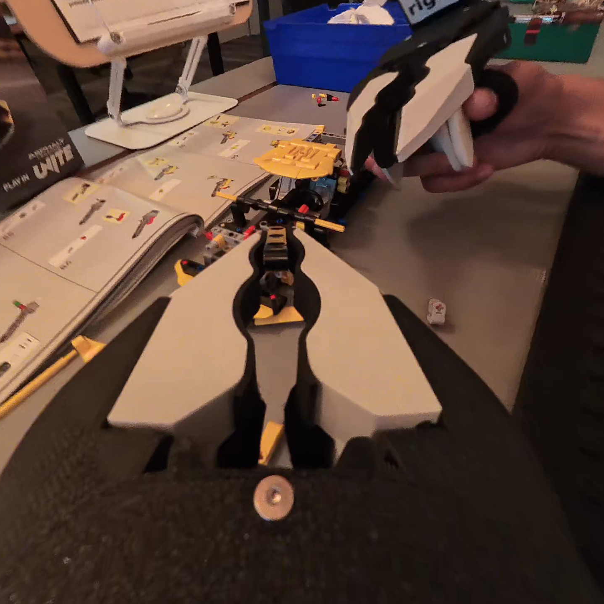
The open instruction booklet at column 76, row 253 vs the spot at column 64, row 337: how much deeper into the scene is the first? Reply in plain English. 2.3 in more distance.
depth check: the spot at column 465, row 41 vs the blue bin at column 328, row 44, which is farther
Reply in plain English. That would be the blue bin at column 328, row 44.
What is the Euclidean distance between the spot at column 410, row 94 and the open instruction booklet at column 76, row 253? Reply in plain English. Roughly 11.4 in.
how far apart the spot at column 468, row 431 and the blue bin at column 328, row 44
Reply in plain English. Around 24.7 in.
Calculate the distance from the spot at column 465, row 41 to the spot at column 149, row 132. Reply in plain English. Looks like 18.1 in.
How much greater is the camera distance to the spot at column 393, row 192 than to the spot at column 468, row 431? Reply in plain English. Approximately 10.9 in.
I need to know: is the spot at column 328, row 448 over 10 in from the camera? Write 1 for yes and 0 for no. 0
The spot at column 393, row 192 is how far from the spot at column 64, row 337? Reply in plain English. About 12.4 in, straight-line.
